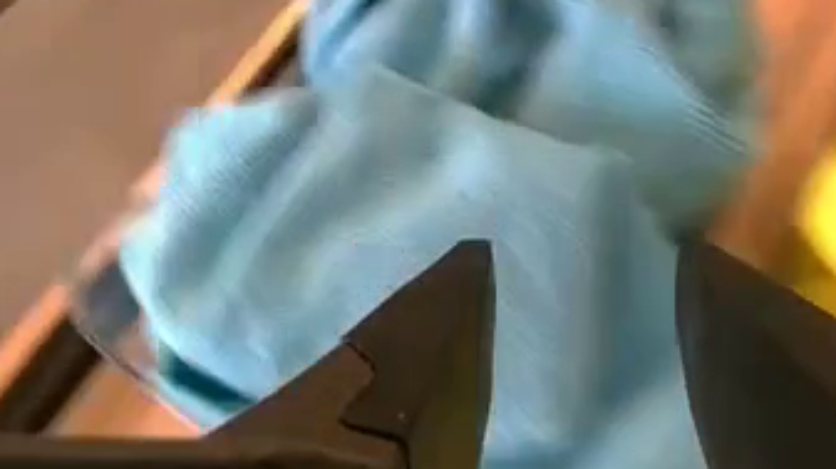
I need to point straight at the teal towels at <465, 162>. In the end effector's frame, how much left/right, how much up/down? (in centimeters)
It's 2.6 centimeters left and 2.3 centimeters down.

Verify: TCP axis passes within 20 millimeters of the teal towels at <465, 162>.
no

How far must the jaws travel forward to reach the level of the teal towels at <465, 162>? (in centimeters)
About 10.5 centimeters, forward only.

